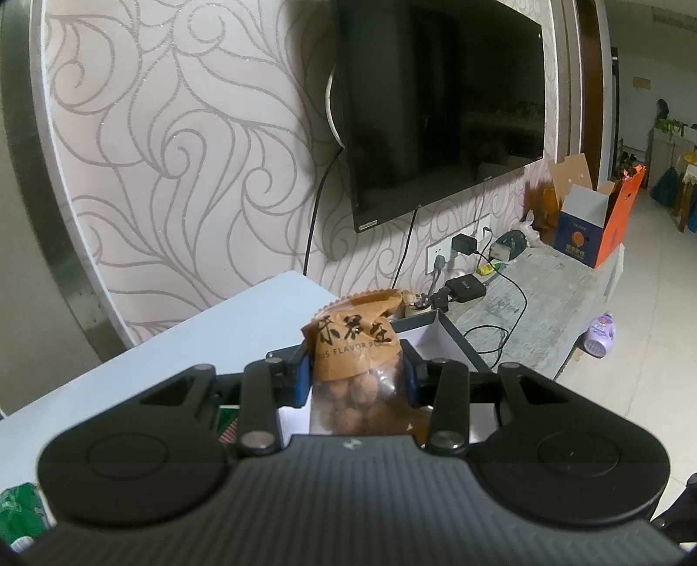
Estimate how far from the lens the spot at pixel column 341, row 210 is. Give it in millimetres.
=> ~647 mm
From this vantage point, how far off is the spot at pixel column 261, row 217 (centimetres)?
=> ~54.9 cm
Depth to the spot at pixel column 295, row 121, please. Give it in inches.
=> ~20.4 in
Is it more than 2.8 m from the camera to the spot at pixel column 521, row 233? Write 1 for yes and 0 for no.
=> 0
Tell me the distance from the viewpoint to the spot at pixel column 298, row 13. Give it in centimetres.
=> ~43.1 cm
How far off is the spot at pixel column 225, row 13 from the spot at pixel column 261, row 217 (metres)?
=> ~0.366 m
